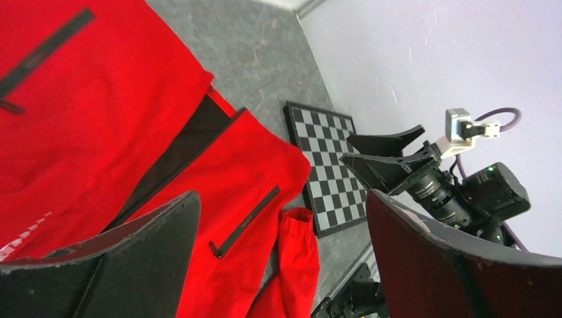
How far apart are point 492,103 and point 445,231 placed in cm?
74.4

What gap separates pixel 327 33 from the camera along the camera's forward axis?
2.853 ft

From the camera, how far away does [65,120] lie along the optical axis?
13.16 inches

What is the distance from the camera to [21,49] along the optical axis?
32.5 cm

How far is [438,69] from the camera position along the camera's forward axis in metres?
0.721

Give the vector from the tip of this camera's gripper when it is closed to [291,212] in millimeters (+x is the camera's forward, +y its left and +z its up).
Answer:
(416, -13, -86)

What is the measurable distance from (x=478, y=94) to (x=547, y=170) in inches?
8.90

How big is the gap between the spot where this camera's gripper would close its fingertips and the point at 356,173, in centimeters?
28.4

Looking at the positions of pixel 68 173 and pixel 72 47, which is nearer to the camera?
pixel 68 173

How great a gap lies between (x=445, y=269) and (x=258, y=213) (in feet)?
1.495

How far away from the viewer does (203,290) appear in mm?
395

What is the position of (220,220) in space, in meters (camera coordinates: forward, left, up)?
(0.440, 0.100, -0.094)

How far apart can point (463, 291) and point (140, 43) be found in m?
0.491

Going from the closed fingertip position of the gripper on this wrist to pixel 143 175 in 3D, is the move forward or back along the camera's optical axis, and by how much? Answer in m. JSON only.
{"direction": "forward", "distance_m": 0.224}

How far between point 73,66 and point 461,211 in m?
0.560

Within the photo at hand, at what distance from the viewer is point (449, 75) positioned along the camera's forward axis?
0.709 m

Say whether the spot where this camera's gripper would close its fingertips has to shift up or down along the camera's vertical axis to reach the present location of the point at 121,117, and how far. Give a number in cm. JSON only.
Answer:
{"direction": "up", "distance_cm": 7.5}

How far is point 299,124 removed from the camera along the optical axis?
0.668 meters

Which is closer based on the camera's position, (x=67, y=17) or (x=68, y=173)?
(x=68, y=173)

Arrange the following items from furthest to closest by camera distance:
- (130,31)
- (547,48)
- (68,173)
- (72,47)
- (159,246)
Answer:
(547,48)
(130,31)
(72,47)
(68,173)
(159,246)

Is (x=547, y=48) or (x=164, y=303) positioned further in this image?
(x=547, y=48)

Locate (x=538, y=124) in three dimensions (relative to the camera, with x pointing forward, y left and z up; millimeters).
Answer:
(630, -562, 78)

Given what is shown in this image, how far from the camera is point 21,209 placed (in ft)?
0.919

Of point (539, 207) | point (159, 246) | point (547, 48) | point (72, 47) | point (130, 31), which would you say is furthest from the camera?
point (539, 207)

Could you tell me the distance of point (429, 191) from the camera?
1.352 feet

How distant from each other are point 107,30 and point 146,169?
8.17 inches

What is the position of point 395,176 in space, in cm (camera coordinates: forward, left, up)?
(39.3, -15.0, -2.3)
